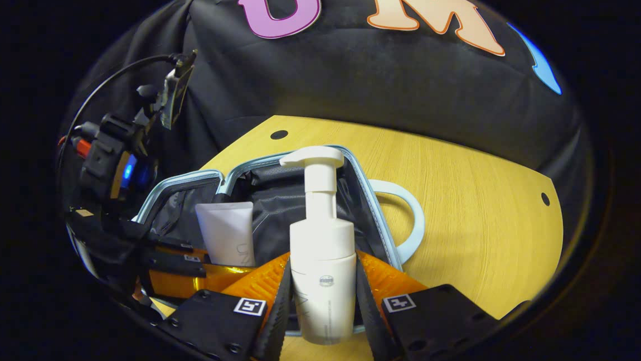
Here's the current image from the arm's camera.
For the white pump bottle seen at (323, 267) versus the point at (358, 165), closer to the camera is the white pump bottle seen at (323, 267).
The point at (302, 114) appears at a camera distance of 579 millimetres.
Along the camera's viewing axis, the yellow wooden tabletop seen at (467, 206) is 263 millimetres out.
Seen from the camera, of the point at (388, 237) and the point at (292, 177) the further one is the point at (292, 177).
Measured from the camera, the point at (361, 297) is 79 millimetres away.
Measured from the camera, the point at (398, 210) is 291 millimetres away.
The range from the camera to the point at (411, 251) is 182 millimetres.
